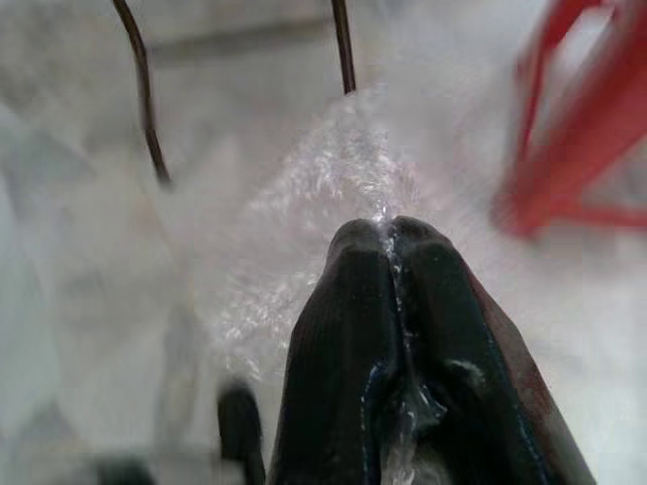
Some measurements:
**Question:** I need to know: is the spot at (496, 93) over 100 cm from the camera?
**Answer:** no

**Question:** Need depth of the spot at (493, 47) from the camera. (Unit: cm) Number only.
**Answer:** 82

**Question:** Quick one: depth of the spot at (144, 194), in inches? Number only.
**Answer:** 35

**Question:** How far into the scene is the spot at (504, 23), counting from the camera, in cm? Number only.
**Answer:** 84

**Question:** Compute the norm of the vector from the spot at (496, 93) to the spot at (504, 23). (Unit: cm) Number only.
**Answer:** 17

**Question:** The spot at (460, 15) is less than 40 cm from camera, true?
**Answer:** no

